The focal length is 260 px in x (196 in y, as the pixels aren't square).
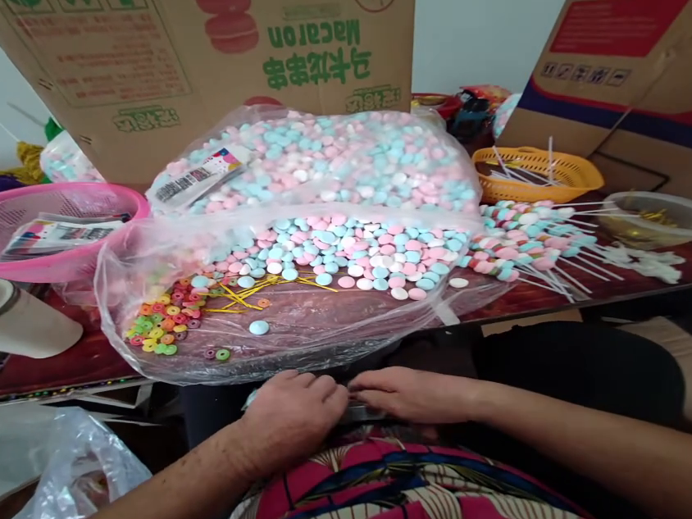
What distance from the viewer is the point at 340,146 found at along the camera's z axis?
1.585ft

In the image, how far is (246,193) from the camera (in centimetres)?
43.5

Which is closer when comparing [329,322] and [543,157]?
[329,322]

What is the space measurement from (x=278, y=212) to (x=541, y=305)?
0.46 metres

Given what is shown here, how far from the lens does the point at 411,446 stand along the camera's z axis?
21.7 centimetres

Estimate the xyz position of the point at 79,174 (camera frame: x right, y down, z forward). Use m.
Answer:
(-0.537, -0.228, 0.464)

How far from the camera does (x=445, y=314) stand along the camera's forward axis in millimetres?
404

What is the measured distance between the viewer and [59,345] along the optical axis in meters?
0.27

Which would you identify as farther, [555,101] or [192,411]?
[555,101]

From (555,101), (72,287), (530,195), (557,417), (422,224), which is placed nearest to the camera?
(557,417)

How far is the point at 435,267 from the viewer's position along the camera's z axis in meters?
0.46

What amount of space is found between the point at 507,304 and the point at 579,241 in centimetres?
23.3

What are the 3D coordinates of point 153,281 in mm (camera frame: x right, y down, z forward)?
(-285, 41, 345)

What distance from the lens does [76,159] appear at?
1.546 ft

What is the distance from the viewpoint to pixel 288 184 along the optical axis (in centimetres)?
44.9

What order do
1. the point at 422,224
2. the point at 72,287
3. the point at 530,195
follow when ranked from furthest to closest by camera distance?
the point at 530,195 → the point at 422,224 → the point at 72,287

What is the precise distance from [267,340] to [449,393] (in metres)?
0.23

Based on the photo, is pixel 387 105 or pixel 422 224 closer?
pixel 422 224

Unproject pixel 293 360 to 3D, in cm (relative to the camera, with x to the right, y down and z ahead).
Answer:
(-6.7, 16.9, 31.5)

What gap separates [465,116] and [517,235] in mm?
685

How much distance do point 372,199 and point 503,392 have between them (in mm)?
387

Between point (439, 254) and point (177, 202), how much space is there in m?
0.44

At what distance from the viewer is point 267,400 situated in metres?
0.23
